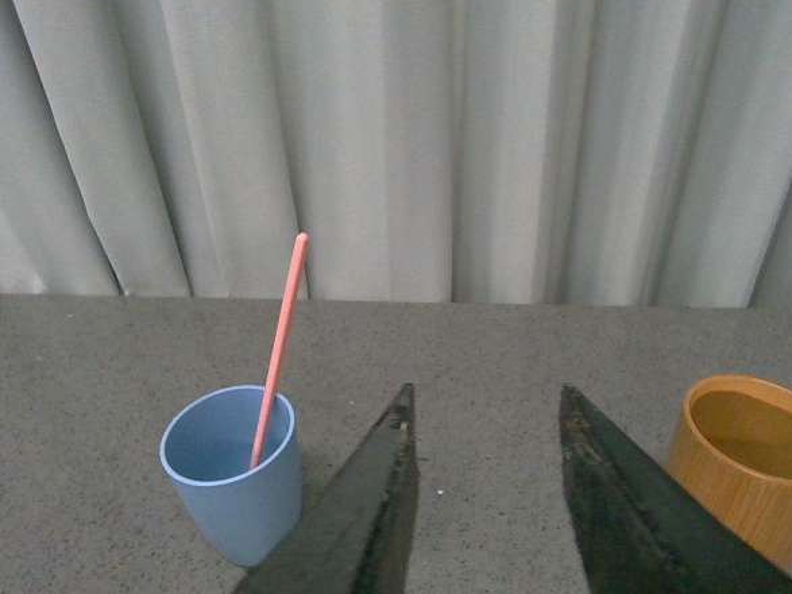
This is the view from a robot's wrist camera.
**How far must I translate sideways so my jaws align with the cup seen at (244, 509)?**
The sideways correction needed to align the end effector with the cup seen at (244, 509) is 5 in to the left.

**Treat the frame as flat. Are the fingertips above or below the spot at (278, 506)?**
The fingertips appear above the spot at (278, 506) in the frame.

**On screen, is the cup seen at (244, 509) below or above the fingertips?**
The cup seen at (244, 509) appears below the fingertips in the image.

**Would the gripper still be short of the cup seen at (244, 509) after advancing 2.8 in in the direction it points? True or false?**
true

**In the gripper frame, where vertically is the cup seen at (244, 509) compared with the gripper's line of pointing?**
In the gripper frame, the vertical correction needed to align with the cup seen at (244, 509) is 8 in down.

